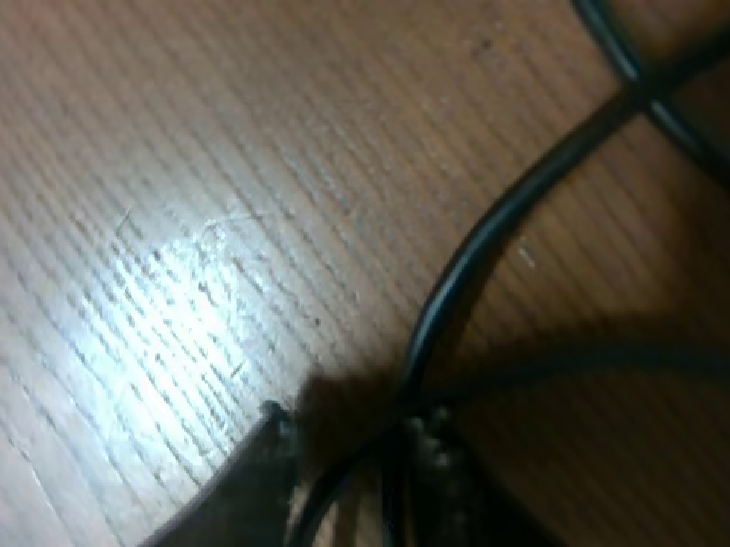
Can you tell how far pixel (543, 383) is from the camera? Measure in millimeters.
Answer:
Roughly 96 millimeters
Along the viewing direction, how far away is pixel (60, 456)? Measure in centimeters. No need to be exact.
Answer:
Roughly 11 centimeters
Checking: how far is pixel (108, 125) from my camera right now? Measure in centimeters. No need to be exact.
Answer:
Roughly 10 centimeters
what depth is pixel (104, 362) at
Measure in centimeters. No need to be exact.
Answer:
Roughly 11 centimeters
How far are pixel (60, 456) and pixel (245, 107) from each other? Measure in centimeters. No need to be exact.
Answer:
Roughly 9 centimeters
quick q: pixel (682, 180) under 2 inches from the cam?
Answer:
No
